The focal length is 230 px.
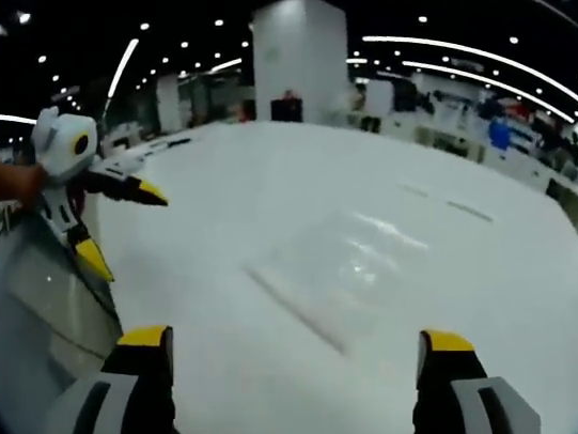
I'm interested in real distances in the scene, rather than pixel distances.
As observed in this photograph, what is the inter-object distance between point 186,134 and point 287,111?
1468mm

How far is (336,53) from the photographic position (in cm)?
237.0

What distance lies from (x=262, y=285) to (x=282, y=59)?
2.828 metres

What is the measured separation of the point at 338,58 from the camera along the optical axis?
2.420m

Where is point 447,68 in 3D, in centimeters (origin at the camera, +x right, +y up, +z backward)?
(327.3, 312.4, -308.6)

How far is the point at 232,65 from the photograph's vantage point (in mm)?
4231

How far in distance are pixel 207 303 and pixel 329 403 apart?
6.43 inches

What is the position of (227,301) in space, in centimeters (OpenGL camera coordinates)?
(-6.8, -9.3, -23.1)

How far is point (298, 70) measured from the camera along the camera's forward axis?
2.249 meters

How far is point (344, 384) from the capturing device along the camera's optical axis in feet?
0.485

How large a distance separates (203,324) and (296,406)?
0.124 meters

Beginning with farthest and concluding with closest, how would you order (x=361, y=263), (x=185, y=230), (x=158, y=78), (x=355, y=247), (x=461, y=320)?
(x=158, y=78) > (x=185, y=230) > (x=355, y=247) > (x=361, y=263) > (x=461, y=320)

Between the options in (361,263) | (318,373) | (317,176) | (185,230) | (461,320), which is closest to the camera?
(318,373)

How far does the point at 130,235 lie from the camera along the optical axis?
0.341 meters

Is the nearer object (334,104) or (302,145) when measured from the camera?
(302,145)

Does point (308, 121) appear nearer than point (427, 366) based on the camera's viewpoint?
No

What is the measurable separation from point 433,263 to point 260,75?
2986mm

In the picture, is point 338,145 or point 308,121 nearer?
point 338,145

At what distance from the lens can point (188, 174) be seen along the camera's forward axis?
23.30 inches

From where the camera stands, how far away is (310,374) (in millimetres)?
159

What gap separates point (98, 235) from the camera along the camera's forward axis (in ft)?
1.113

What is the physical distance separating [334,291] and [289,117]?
253.9cm

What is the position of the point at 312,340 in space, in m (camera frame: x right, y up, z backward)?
(0.022, -0.116, -0.189)
